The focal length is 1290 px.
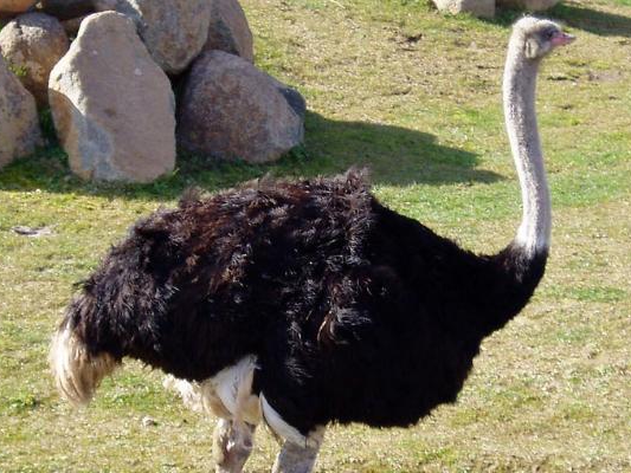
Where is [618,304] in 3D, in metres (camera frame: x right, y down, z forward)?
(1.84, 0.41, 7.81)

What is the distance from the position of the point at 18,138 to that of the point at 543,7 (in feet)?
28.3

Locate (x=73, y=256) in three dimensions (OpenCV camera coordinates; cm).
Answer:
(-156, 13, 829)

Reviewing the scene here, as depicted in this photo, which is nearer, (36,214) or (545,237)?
(545,237)

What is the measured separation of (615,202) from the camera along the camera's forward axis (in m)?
10.2

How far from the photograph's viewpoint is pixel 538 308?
306 inches

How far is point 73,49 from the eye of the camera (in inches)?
383

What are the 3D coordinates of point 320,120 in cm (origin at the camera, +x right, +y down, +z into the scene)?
(4, -109, 1197)

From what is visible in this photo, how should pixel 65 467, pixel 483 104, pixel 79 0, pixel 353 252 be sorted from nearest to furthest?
pixel 353 252 → pixel 65 467 → pixel 79 0 → pixel 483 104

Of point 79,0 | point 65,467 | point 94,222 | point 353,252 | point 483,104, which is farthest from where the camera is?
point 483,104

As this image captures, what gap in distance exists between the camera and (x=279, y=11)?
1489 centimetres

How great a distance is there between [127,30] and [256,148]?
4.65 feet

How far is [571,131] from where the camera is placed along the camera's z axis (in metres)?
12.4

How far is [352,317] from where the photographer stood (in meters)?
4.38

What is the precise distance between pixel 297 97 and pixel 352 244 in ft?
22.7

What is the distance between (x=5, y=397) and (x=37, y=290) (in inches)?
61.8

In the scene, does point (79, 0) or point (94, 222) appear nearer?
point (94, 222)

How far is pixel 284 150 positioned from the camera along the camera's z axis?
35.0 ft

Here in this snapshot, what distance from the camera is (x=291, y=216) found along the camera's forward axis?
4688 mm

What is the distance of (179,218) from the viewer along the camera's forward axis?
4.81 meters

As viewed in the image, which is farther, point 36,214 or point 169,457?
point 36,214

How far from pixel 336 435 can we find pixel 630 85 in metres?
9.13

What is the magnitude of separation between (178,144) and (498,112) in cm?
379
